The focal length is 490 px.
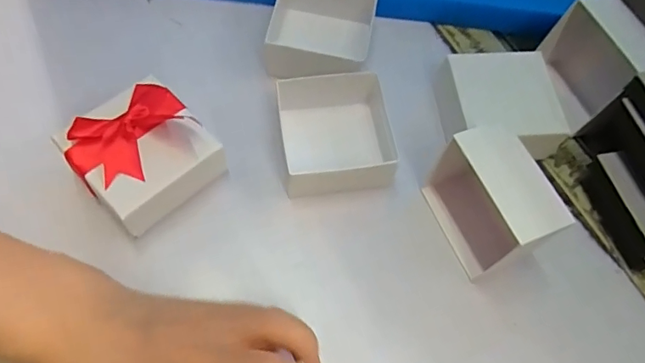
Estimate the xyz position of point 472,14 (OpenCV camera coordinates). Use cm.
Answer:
(11.4, -12.7, 37.5)

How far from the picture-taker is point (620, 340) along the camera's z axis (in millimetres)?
286

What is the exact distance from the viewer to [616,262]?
309mm

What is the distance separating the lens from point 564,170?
1.105 feet

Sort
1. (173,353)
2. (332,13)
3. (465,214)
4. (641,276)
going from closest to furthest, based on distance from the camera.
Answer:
(173,353) → (465,214) → (641,276) → (332,13)

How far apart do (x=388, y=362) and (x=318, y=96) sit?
0.567 feet

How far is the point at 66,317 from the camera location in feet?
0.734

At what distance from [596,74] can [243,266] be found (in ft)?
0.941

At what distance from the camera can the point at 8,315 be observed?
0.218m

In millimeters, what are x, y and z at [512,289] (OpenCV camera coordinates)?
(112, 64, 291)

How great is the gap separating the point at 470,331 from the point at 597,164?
0.135m

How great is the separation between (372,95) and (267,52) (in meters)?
0.076

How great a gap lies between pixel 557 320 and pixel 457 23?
227 mm

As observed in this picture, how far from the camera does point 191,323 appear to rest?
232mm

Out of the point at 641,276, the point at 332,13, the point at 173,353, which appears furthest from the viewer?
the point at 332,13

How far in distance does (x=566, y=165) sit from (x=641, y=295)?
9.3 cm

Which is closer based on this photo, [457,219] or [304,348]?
[304,348]

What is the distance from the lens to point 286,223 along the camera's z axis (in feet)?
1.001

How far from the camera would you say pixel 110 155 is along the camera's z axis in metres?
0.276

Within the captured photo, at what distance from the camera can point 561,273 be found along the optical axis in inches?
11.69

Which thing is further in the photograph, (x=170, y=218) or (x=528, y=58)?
(x=528, y=58)

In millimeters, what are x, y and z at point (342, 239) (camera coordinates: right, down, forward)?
(12, 35, 300)

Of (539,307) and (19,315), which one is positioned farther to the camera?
(539,307)
